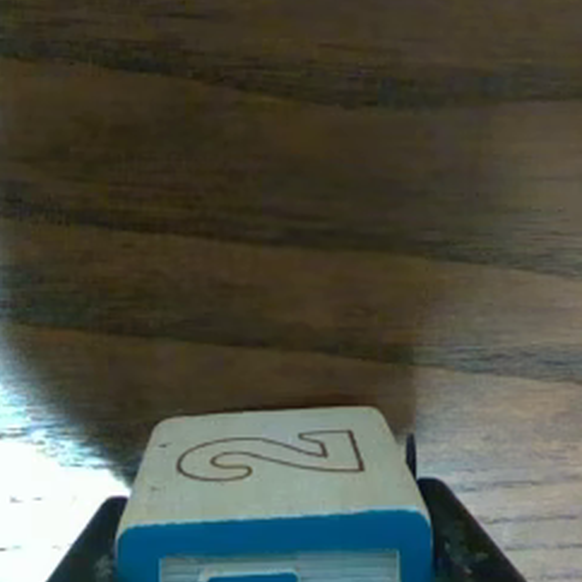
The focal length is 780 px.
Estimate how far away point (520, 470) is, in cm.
11.1
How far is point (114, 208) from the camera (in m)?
0.09
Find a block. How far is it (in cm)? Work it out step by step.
Pixel: (275, 532)
Edge pixels: (116, 560), (431, 560)
Size in the image = 431 - 116 = 315 px
True size ≈ 3.1 cm
Depth = focal length × true size / size in the image = 780 × 3.1 / 315 = 7.7 cm
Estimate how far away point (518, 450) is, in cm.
10.9
